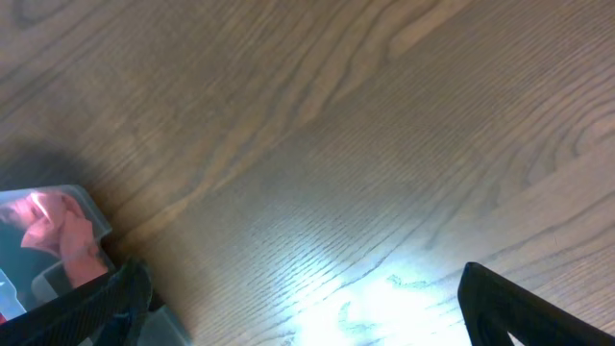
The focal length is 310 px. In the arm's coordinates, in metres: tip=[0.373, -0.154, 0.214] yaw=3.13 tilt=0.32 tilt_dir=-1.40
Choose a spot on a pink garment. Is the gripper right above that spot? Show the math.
Pink garment: at (45, 212)
Where the gripper would land: (319, 181)
Gap right in the image ≈ -0.252 m
Gap up in the image ≈ -0.025 m
Image right, in the arm's axes = (cos(yaw), sin(yaw)) = (cos(3.13), sin(3.13)) = (-1.000, 0.012)
Image up, in the arm's axes = (-sin(yaw), cos(yaw)) = (-0.012, -1.000)
Move = gap right · image right + gap up · image up = -0.252 · (-1.000, 0.012) + (-0.025) · (-0.012, -1.000) = (0.252, 0.022) m
Target = tip + move = (0.373, -0.154) + (0.252, 0.022) = (0.625, -0.132) m
Length of the move = √(0.252² + 0.022²) = 0.253 m
Lined up (within 0.02 m)? 0.253 ≥ 0.02, so no
